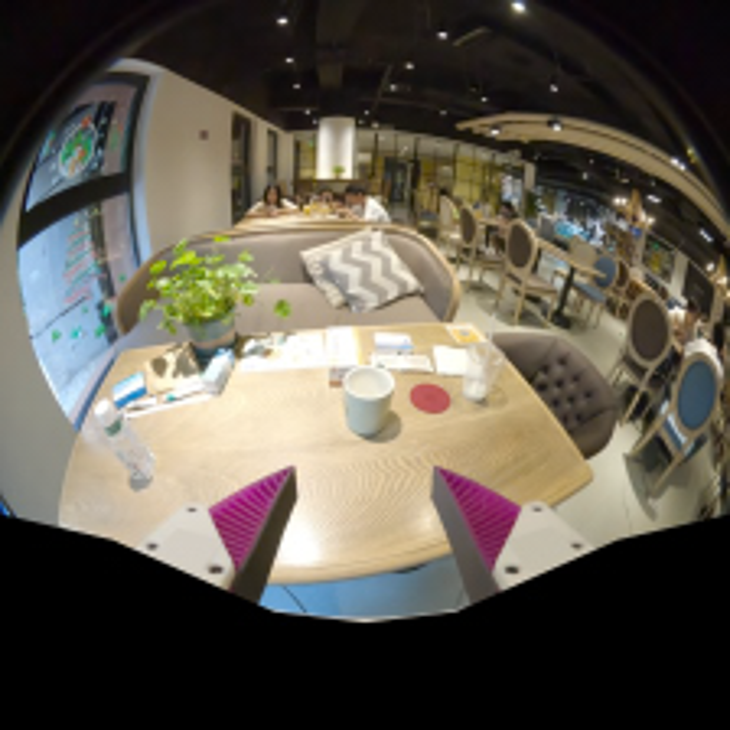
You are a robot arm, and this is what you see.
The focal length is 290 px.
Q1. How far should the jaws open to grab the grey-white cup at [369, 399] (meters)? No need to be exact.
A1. 0.08m.

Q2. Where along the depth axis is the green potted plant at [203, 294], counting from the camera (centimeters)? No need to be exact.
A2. 54cm.

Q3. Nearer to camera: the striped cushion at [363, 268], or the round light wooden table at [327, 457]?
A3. The round light wooden table.

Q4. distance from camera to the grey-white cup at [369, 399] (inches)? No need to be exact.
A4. 17in.

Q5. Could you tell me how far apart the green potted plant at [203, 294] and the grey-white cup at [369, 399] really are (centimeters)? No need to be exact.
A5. 43cm.

